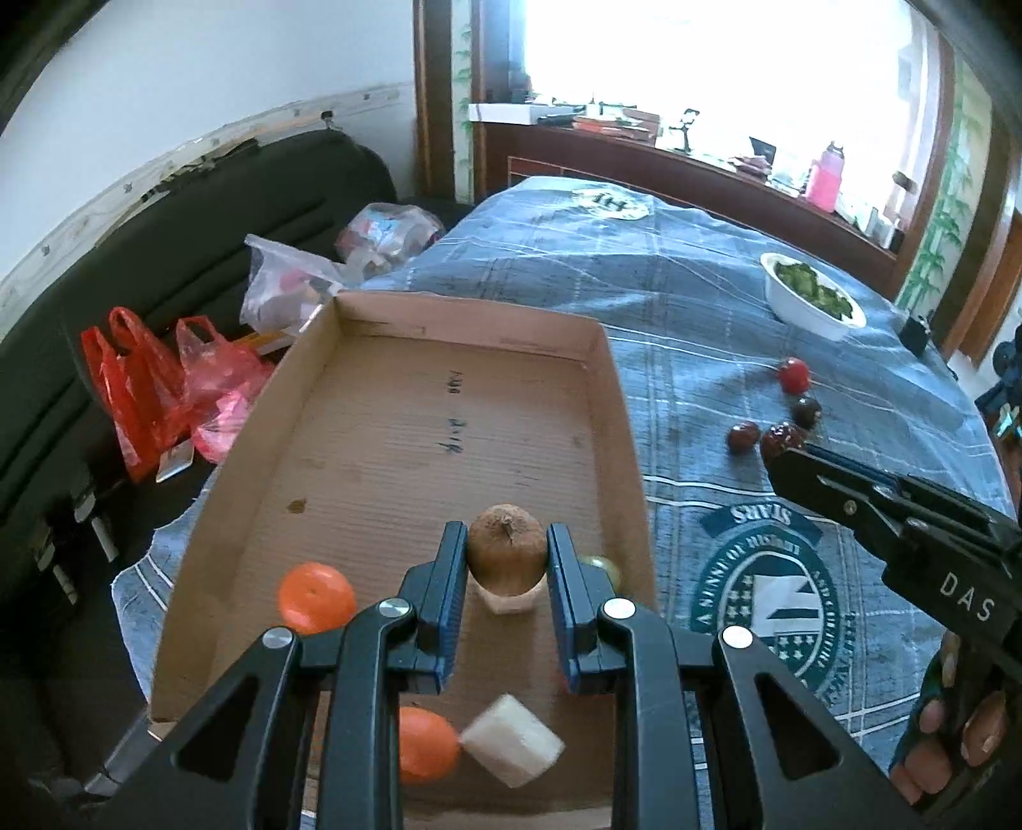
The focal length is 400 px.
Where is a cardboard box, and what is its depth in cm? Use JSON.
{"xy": [409, 413], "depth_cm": 24.2}
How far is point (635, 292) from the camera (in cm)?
34.7
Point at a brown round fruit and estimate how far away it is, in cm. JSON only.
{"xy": [505, 551], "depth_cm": 10.5}
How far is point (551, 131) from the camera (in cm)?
79.9
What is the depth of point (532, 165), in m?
0.92
